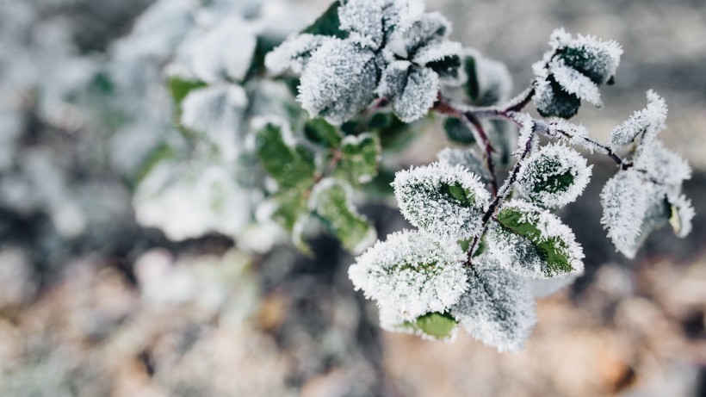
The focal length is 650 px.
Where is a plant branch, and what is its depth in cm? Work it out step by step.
Location: (500, 196)
Edge pixels: (464, 263), (535, 129)
Span in the image = √((535 − 464)² + (263 − 129)²) = 152 px
True span ≈ 3.9 cm
Distance from the camera = focal length × true span / span in the image = 650 × 3.9 / 152 = 16.7 cm
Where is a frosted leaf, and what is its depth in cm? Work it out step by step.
Location: (411, 274)
Edge pixels: (348, 270), (465, 277)
Span in the image = √((465 − 348)² + (277 − 270)²) = 117 px
True span ≈ 2.9 cm
Distance from the camera = focal length × true span / span in the image = 650 × 2.9 / 117 = 16.1 cm
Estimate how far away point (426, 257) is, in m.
0.16
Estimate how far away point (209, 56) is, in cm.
24.5
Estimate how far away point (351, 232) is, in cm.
23.7
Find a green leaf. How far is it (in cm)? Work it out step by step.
Location: (538, 241)
Edge pixels: (501, 210), (571, 270)
Span in the image = √((571 − 501)² + (270 − 210)²) = 92 px
True span ≈ 2.3 cm
Distance from the camera = focal length × true span / span in the image = 650 × 2.3 / 92 = 16.2 cm
